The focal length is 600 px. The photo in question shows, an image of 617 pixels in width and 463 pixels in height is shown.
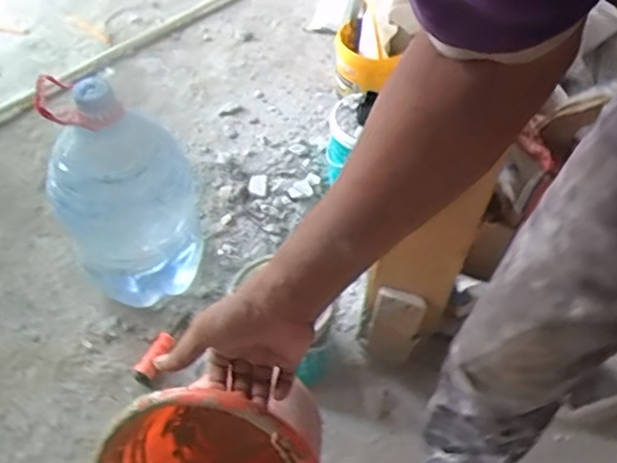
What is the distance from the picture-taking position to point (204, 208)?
1.29 metres

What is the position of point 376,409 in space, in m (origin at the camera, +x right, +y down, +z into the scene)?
(0.118, 0.307, 1.031)

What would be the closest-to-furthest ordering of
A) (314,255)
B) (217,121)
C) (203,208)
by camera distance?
1. (314,255)
2. (203,208)
3. (217,121)

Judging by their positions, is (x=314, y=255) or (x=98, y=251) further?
(x=98, y=251)

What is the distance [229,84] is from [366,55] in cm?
38.4

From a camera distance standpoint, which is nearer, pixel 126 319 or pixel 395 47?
pixel 126 319

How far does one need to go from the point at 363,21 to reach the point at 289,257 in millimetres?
1091

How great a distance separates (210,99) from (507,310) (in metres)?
1.12

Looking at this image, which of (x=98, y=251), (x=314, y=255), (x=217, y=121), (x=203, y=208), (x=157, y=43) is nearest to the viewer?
(x=314, y=255)

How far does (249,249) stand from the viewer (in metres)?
1.25

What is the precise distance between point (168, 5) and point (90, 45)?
0.35 m

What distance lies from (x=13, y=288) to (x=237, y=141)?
1.936ft

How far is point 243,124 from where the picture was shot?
1483 millimetres

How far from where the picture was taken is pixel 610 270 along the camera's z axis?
1.642 ft

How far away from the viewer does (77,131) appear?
927 millimetres

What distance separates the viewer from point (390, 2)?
1.68 meters

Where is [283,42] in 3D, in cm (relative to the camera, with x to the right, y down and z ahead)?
(-7.0, -52.9, 167.3)

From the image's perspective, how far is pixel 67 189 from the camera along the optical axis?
3.104 feet

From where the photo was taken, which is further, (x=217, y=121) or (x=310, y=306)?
(x=217, y=121)

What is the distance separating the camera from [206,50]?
5.392ft

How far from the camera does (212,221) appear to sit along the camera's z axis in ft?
4.19

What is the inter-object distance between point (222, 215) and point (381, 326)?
45.7cm

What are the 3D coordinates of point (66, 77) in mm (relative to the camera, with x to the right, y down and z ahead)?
(-619, -392, 1528)
